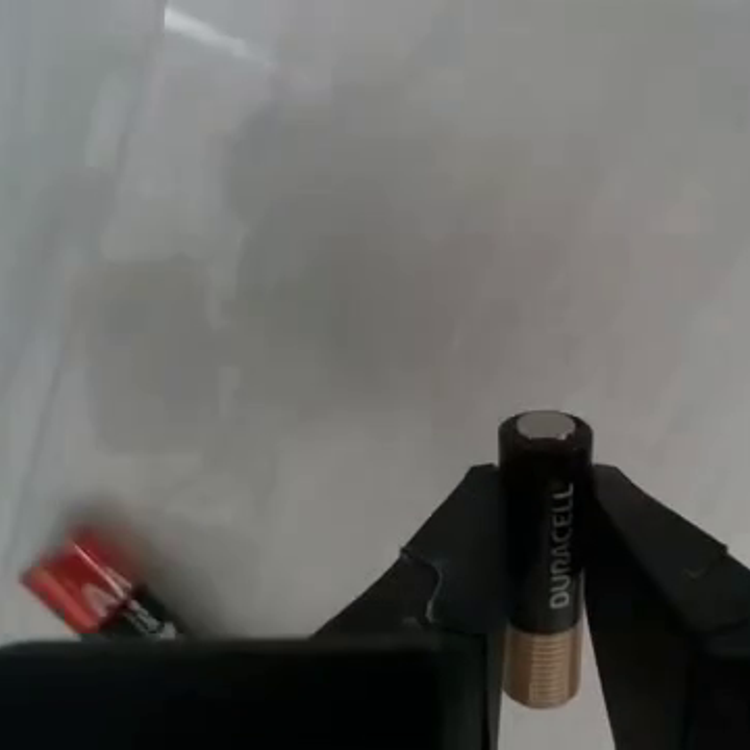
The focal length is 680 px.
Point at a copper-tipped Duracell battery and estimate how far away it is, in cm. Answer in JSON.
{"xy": [544, 438], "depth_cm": 9.1}
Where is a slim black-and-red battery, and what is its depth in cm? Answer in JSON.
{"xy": [82, 580], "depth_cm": 12.9}
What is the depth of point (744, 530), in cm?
17.1
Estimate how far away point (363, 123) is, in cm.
12.7
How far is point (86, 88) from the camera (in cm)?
11.6
